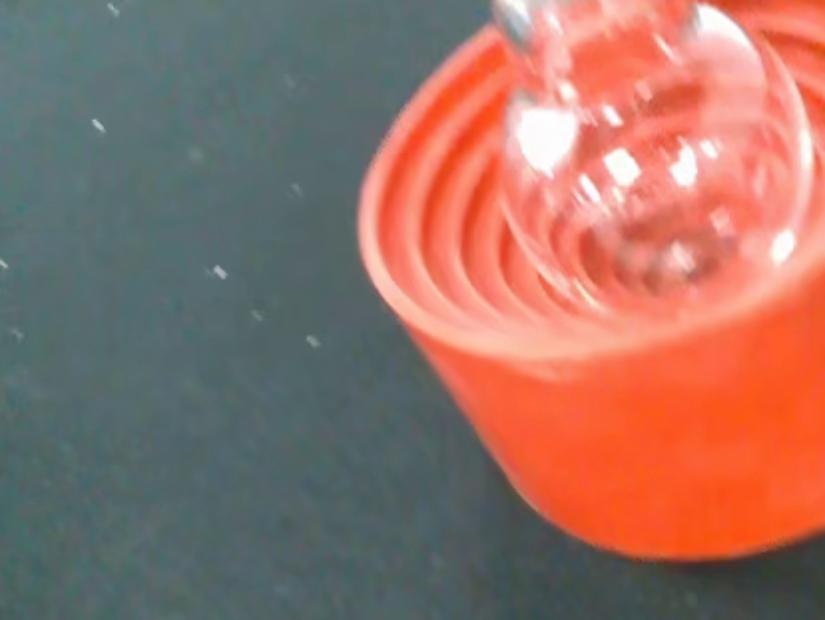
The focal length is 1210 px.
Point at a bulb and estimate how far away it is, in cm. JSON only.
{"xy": [654, 164], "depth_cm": 17.6}
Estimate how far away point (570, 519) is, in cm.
19.8
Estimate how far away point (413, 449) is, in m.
0.23
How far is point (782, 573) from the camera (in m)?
0.19
